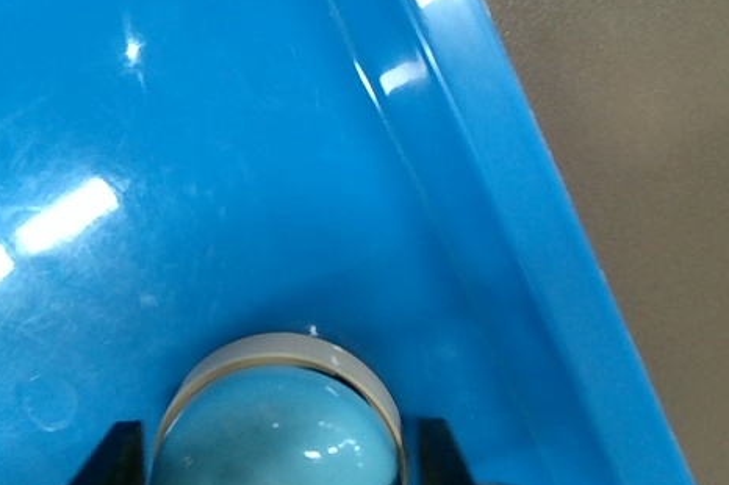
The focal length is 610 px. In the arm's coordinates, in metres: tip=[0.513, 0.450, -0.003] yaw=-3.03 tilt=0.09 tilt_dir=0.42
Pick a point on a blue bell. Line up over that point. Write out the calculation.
Blue bell: pixel (277, 456)
Going straight down, the gripper lands at: (279, 441)
Error right in the image ≈ 0.006 m
Error up in the image ≈ 0.017 m, after correcting for the viewing angle (in raw pixels, the point is below the landing spot)
Image right, in the arm's axes = (cos(yaw), sin(yaw)) = (cos(-3.03), sin(-3.03)) = (-0.994, -0.111)
Image up, in the arm's axes = (-sin(yaw), cos(yaw)) = (0.111, -0.994)
Move = error right × image right + error up × image up = 0.006 × (-0.994, -0.111) + 0.017 × (0.111, -0.994) = (-0.004, -0.018) m
New position = tip + move = (0.513, 0.450) + (-0.004, -0.018) = (0.509, 0.432) m
Distance to move = √((-0.004)² + (-0.018)²) = 0.018 m
Lined up before moving (within 0.02 m)? 0.018 < 0.02, so yes
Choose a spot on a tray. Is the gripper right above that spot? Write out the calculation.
Tray: pixel (527, 235)
Going straight down, the gripper lands at: (279, 441)
Error right in the image ≈ 0.056 m
Error up in the image ≈ 0.061 m
Image right, in the arm's axes = (cos(yaw), sin(yaw)) = (cos(-3.03), sin(-3.03)) = (-0.994, -0.111)
Image up, in the arm's axes = (-sin(yaw), cos(yaw)) = (0.111, -0.994)
Move = error right × image right + error up × image up = 0.056 × (-0.994, -0.111) + 0.061 × (0.111, -0.994) = (-0.049, -0.067) m
New position = tip + move = (0.513, 0.450) + (-0.049, -0.067) = (0.464, 0.383) m
Distance to move = √((-0.049)² + (-0.067)²) = 0.083 m
Lined up (within 0.02 m)? 0.083 ≥ 0.02, so no
